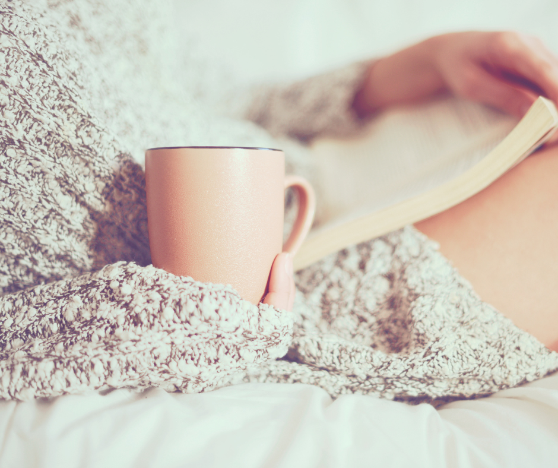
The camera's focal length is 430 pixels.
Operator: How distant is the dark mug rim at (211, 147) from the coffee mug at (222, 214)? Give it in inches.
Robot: 1.6 in
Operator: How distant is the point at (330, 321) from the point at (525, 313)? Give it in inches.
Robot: 5.5 in
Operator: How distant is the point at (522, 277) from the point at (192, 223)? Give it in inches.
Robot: 9.4 in
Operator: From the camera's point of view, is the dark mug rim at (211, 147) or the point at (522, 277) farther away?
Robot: The point at (522, 277) sits farther back.
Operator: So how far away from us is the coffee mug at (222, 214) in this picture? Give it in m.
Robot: About 0.268 m from the camera.
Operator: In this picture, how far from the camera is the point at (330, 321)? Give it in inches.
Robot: The camera is 13.2 in from the point at (330, 321).
